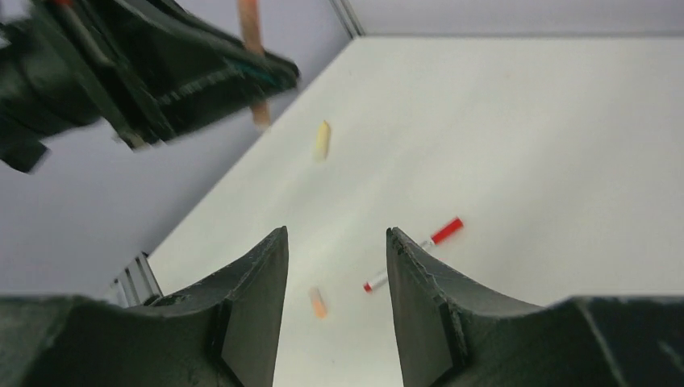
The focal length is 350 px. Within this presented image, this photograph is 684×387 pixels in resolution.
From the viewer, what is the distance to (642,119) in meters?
0.382

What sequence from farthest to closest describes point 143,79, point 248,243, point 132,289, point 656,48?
point 132,289, point 248,243, point 656,48, point 143,79

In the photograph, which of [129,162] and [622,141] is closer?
[622,141]

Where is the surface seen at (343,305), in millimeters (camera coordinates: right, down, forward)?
(4, 136, 428)

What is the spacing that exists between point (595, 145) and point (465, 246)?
0.611 ft

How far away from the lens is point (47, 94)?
189mm

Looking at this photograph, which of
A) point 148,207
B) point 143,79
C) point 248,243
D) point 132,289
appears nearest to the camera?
point 143,79

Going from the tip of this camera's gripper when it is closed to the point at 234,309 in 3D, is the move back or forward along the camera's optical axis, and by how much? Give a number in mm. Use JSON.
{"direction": "back", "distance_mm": 78}

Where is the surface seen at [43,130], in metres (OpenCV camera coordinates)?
(-0.176, -0.038, 0.205)

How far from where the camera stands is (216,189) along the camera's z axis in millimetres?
745

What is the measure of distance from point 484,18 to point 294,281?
55.6 cm

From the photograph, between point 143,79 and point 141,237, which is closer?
point 143,79

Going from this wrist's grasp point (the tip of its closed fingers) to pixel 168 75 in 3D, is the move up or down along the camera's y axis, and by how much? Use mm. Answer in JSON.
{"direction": "up", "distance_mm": 82}

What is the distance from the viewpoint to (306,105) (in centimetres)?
77.2

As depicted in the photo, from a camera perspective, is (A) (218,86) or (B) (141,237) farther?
(B) (141,237)

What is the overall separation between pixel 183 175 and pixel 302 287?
43.4 cm

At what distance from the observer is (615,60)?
44.7 centimetres

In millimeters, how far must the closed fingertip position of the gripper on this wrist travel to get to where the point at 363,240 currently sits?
326

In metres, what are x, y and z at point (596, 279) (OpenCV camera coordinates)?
(0.233, 0.077, 0.314)

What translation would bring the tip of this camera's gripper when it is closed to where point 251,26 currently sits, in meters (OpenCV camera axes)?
(-0.048, -0.111, 0.044)

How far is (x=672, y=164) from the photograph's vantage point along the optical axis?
0.340 metres

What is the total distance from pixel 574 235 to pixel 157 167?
2.357 feet

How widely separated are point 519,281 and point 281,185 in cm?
42.2

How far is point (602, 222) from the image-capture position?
1.115ft

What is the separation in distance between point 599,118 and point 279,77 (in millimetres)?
399

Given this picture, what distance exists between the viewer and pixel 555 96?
1.504 ft

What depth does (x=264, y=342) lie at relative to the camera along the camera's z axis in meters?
0.099
